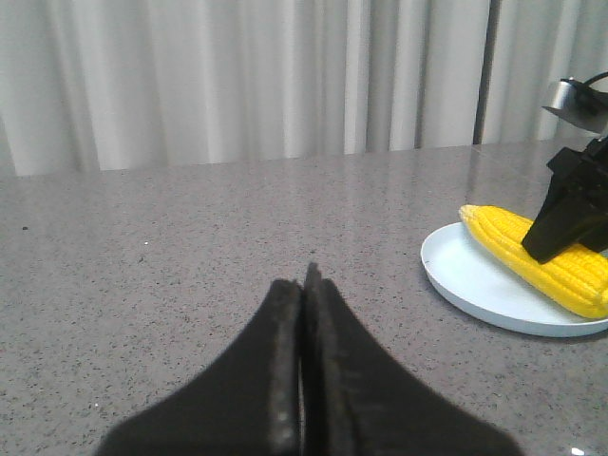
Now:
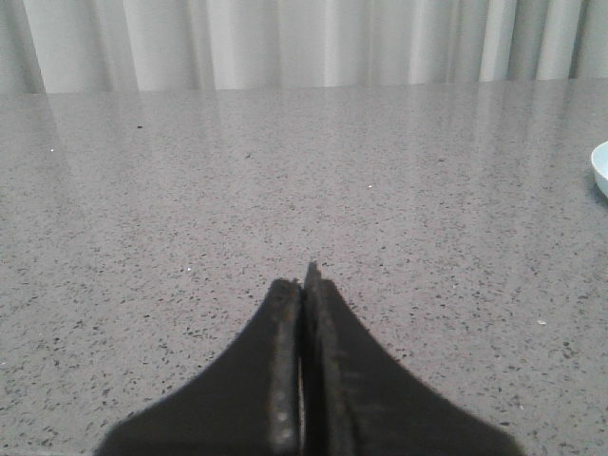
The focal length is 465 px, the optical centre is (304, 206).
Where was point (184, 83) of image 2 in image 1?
[67, 165]
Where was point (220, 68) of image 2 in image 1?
[105, 151]
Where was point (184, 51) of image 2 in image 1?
[65, 135]
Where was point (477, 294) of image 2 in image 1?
hidden
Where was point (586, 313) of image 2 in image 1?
hidden
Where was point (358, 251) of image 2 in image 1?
hidden
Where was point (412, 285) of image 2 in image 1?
hidden
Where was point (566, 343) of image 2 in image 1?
hidden
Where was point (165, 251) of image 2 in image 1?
[72, 386]
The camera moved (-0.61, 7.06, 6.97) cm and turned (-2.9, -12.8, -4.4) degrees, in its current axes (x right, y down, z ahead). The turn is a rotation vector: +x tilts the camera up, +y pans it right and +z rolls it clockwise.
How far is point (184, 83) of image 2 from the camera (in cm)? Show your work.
In image 1: (67, 165)
Lens distortion: small
With the camera's turn undone = (67, 165) rotated by (2.9, 12.8, 4.4) degrees = (189, 132)
Parallax in y = 132 - 83 = 49 px
Pixels from centre = 132 - 206 = -74 px
Depth = (focal length × move down - pixels from centre × move ahead) / parallax = (465 × 7.06 - (-74) × 6.97) / 49 = (3282.9 - (-515.78)) / 49 = 3798.68 / 49 = 77.5 cm
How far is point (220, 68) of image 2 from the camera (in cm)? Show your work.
In image 1: (105, 151)
Lens distortion: small
With the camera's turn undone = (105, 151) rotated by (2.9, 12.8, 4.4) degrees = (223, 121)
Parallax in y = 121 - 68 = 53 px
Pixels from centre = 121 - 206 = -85 px
Depth = (focal length × move down - pixels from centre × move ahead) / parallax = (465 × 7.06 - (-85) × 6.97) / 53 = (3282.9 - (-592.45)) / 53 = 3875.35 / 53 = 73.1 cm
